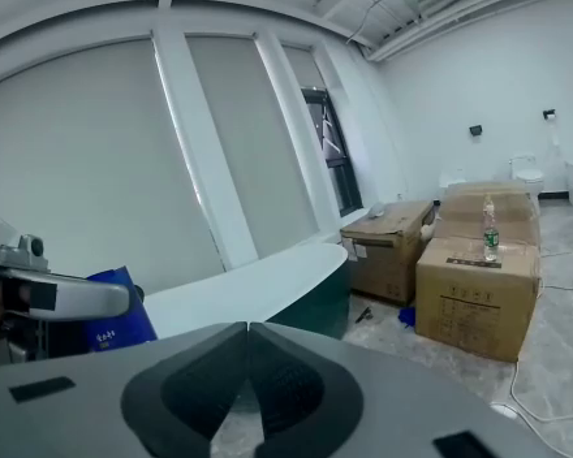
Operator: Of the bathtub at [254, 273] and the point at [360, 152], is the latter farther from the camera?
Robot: Yes.
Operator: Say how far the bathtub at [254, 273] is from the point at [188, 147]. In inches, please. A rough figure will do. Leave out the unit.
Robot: 37
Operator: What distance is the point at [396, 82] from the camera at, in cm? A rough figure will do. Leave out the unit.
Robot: 258
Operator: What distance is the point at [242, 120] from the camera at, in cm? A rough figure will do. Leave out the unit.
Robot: 144
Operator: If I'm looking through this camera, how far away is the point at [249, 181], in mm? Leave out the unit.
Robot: 1487
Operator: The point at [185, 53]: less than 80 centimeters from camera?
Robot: No.
